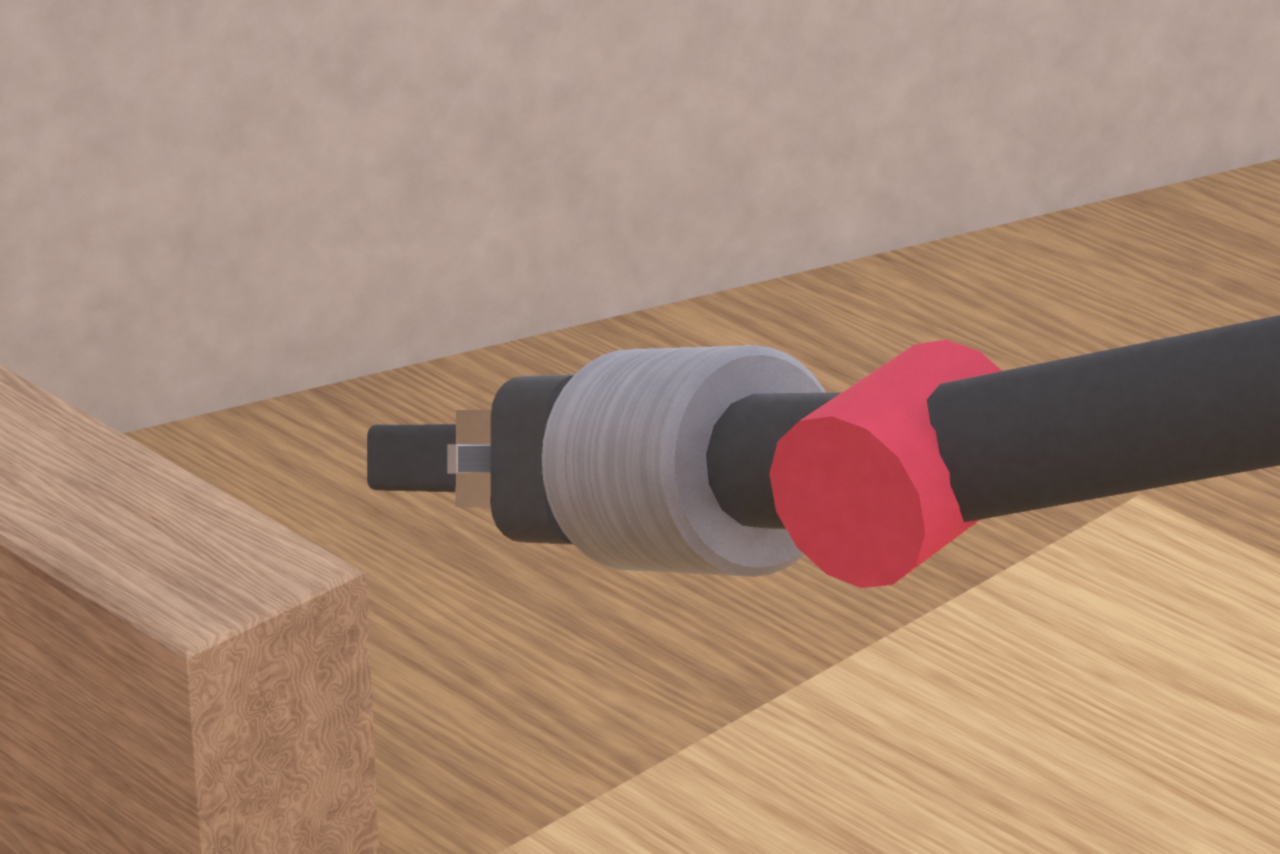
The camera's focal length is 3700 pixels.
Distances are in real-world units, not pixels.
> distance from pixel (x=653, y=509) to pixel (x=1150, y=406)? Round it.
Somewhere around 0.18 meters.
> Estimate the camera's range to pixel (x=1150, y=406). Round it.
Maybe 1.05 meters.
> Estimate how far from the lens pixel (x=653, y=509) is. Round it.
Somewhere near 1.15 meters.
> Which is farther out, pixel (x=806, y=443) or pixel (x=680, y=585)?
I think pixel (x=680, y=585).
